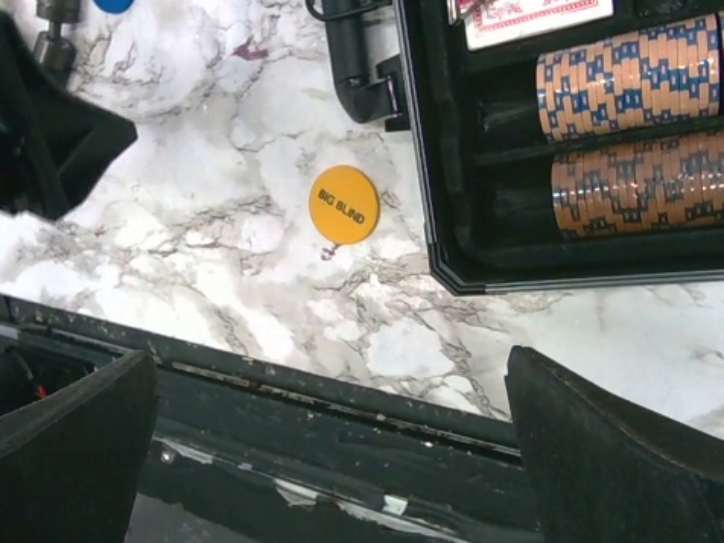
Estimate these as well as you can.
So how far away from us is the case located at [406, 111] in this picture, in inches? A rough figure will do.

11 in.

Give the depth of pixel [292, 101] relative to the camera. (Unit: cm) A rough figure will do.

The depth is 37 cm.

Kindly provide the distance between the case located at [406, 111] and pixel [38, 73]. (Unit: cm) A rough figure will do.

roughly 17 cm

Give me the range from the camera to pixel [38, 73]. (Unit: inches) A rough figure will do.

Pixel [38, 73] sits about 11 in away.

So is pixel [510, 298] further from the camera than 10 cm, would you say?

Yes.

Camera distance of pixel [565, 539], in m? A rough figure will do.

Roughly 0.11 m from the viewpoint.

